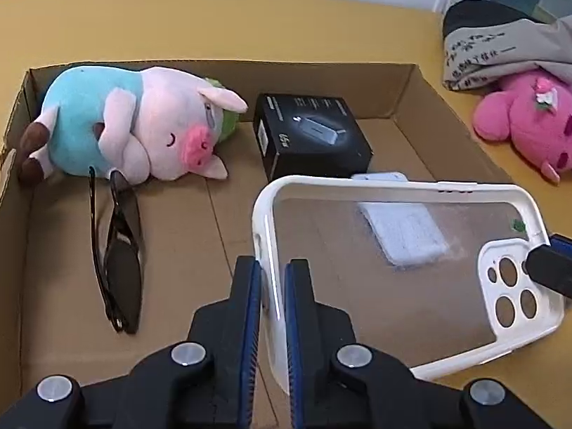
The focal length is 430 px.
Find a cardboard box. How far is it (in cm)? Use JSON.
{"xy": [29, 317], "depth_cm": 26.7}
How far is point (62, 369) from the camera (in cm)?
24.5
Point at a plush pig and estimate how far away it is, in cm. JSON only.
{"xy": [146, 123], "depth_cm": 35.1}
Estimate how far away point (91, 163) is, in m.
0.350
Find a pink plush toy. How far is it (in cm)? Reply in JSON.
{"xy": [536, 110], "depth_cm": 51.3}
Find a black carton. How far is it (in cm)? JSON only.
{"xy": [306, 135], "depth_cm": 41.9}
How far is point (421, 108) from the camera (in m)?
0.500
